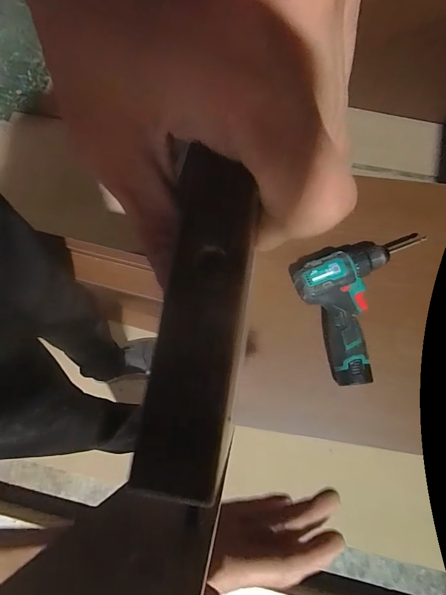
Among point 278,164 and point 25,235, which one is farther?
point 25,235

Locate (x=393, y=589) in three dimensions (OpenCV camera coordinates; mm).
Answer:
(461, 789, 952)

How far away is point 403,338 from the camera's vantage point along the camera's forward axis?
22.83 inches

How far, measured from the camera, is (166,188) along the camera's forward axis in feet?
0.347

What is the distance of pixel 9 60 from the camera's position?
147.9cm

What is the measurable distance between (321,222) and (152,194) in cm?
5.1

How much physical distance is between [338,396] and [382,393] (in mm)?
70

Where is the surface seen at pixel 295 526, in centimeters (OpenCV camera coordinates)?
(5.3, 16.6, 25.6)

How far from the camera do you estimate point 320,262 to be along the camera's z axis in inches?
22.28

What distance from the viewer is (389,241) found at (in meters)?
0.620

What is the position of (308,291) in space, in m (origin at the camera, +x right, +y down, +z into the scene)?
(0.134, -0.010, 0.554)

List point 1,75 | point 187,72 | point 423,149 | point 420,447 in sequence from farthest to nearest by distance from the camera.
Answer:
point 1,75 → point 423,149 → point 420,447 → point 187,72

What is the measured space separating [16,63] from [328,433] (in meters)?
1.820

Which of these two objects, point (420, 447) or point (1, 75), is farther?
point (1, 75)

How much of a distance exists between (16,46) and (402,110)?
1.594 meters

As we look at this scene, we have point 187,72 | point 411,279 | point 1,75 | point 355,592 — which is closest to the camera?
point 187,72

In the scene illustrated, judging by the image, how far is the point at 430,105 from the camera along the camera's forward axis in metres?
1.251

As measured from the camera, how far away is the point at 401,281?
0.602 metres

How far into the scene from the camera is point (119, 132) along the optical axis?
0.322 feet

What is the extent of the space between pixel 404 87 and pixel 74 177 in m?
1.246

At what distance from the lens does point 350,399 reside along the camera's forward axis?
545mm

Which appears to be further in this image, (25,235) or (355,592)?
(355,592)

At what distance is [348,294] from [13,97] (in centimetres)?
158.8
